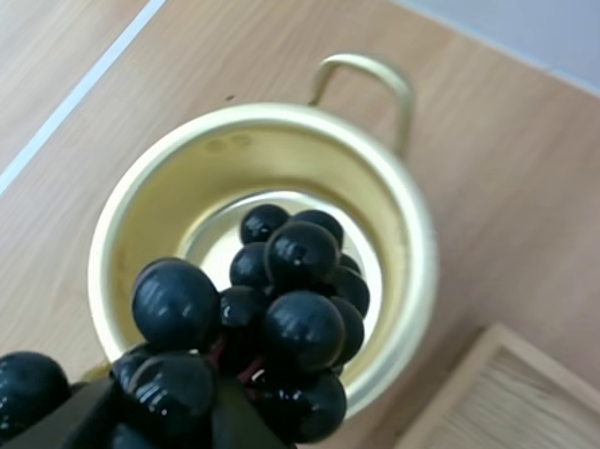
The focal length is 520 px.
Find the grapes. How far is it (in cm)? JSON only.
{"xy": [283, 313], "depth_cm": 12.4}
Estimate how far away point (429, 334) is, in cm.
28.4
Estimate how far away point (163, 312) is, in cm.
12.1
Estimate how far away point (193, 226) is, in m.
0.325
